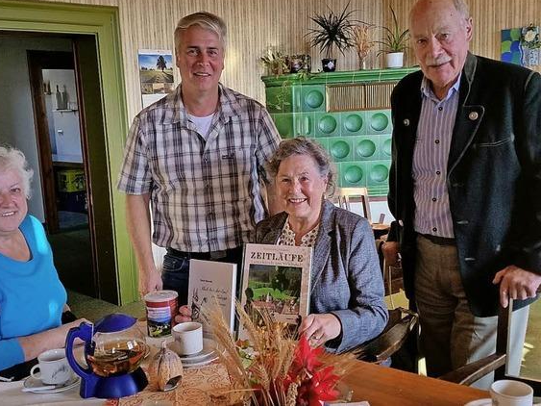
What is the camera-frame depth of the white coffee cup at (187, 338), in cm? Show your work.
Edge pixels: (187, 322), (187, 355)
Physical size parallel to the image plane ≈ 9.2 cm
Size in pixels = 355 - 322 = 33 px
Focal length ≈ 570 px
Depth = focal length · physical size / size in pixels = 570 · 9.2 / 33 = 158.9 cm
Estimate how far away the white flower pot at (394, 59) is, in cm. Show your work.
Edge pixels: (386, 60), (403, 60)
Physical size parallel to the image plane ≈ 16.9 cm
Size in pixels = 403 - 386 = 17 px
Depth = focal length · physical size / size in pixels = 570 · 16.9 / 17 = 566.6 cm
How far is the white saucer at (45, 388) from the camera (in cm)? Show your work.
Edge pixels: (22, 385), (80, 382)
Physical size parallel to the image plane ≈ 14.5 cm
Size in pixels = √((80 - 22)² + (385 - 382)²) = 58 px
Depth = focal length · physical size / size in pixels = 570 · 14.5 / 58 = 142.5 cm
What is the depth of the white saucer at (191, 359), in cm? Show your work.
Edge pixels: (169, 347), (215, 344)
Physical size parallel to the image plane ≈ 12.8 cm
Size in pixels = √((215 - 169)² + (347 - 344)²) = 46 px
Depth = focal length · physical size / size in pixels = 570 · 12.8 / 46 = 158.6 cm
